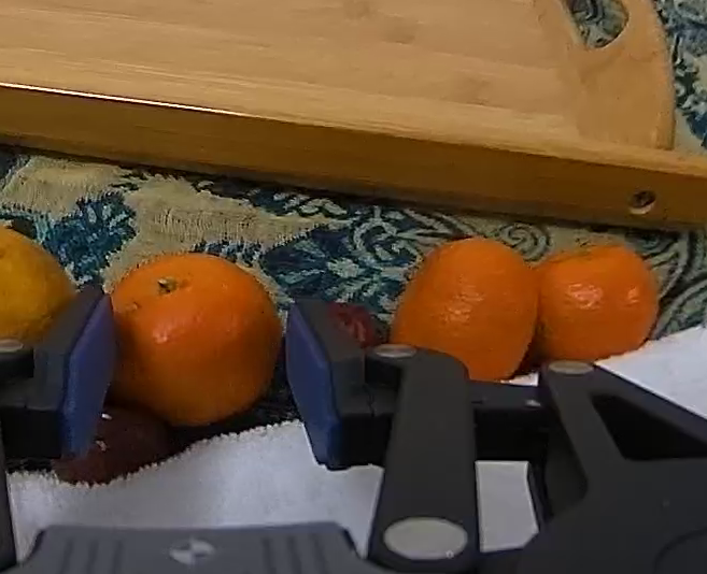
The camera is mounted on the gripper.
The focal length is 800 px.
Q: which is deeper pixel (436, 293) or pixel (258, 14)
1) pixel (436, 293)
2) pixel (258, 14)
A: 2) pixel (258, 14)
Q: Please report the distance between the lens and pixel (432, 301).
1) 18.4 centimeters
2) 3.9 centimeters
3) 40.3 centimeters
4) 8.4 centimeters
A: 1) 18.4 centimeters
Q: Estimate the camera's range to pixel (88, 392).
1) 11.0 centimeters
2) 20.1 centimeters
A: 1) 11.0 centimeters
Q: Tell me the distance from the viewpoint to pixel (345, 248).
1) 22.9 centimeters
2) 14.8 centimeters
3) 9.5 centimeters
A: 1) 22.9 centimeters
